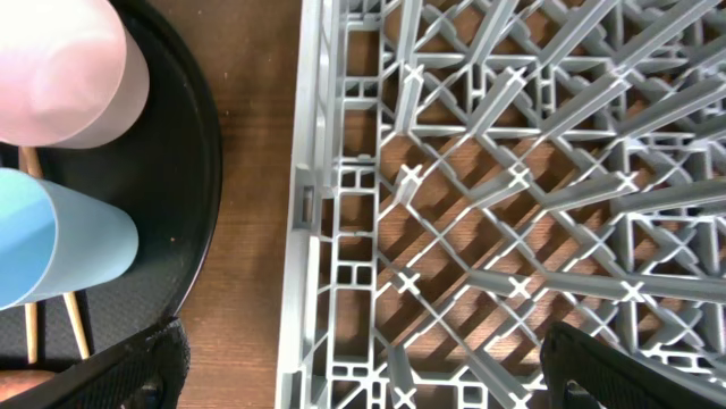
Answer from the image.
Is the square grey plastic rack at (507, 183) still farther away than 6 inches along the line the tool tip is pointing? no
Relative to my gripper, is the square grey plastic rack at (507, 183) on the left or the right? right
